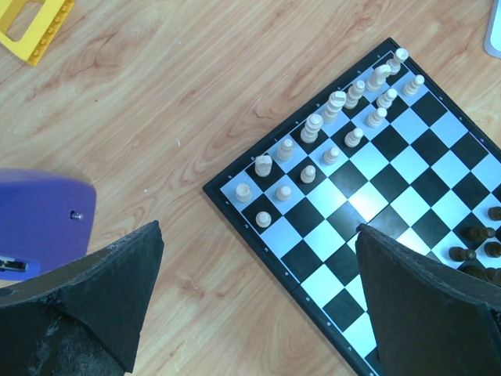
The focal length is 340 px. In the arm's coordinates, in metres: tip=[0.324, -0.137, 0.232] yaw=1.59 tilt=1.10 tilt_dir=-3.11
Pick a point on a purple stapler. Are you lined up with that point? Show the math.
Purple stapler: pixel (8, 217)
Where the gripper would land if lowered straight down: (262, 249)
Error right in the image ≈ -0.196 m
Error up in the image ≈ 0.018 m
Image right, in the arm's axes = (cos(yaw), sin(yaw)) = (cos(1.59), sin(1.59)) = (-0.019, 1.000)
Image up, in the arm's axes = (-sin(yaw), cos(yaw)) = (-1.000, -0.019)
Move = error right · image right + error up · image up = -0.196 · (-0.019, 1.000) + 0.018 · (-1.000, -0.019) = (-0.014, -0.196) m
Target = tip + move = (0.324, -0.137) + (-0.014, -0.196) = (0.310, -0.333) m
Length of the move = √((-0.014)² + (-0.196)²) = 0.196 m
Lined up (within 0.02 m)? 0.196 ≥ 0.02, so no
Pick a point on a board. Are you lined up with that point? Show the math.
Board: pixel (416, 183)
Where the gripper would land if lowered straight down: (262, 249)
Error right in the image ≈ 0.165 m
Error up in the image ≈ 0.072 m
Image right, in the arm's axes = (cos(yaw), sin(yaw)) = (cos(1.59), sin(1.59)) = (-0.019, 1.000)
Image up, in the arm's axes = (-sin(yaw), cos(yaw)) = (-1.000, -0.019)
Move = error right · image right + error up · image up = 0.165 · (-0.019, 1.000) + 0.072 · (-1.000, -0.019) = (-0.075, 0.164) m
Target = tip + move = (0.324, -0.137) + (-0.075, 0.164) = (0.249, 0.027) m
Length of the move = √((-0.075)² + 0.164²) = 0.180 m
Lined up (within 0.02 m)? 0.180 ≥ 0.02, so no
